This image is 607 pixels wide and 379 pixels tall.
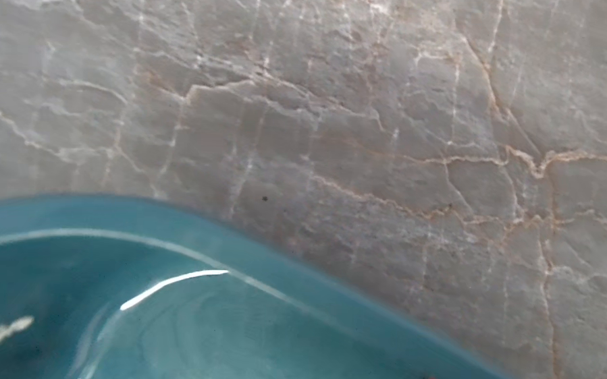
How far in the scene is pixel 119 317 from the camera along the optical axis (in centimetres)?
13.9

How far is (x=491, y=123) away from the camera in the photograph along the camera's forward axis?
0.420 feet

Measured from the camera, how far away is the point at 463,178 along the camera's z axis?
0.129m

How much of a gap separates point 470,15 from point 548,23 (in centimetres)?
2.5

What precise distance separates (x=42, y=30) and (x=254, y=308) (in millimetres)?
92

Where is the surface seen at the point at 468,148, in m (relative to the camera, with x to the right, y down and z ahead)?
(0.050, -0.012, 0.129)

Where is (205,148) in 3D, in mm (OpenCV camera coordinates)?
(-25, -11, 139)

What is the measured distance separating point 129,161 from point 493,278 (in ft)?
0.356

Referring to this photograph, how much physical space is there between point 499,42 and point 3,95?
0.140 meters

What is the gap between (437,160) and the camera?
13.0 centimetres

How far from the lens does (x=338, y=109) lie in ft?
0.441

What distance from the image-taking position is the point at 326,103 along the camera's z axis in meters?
0.135

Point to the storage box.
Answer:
(85, 212)

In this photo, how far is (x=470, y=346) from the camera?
12.8 cm

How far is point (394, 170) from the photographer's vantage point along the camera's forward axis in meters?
0.132
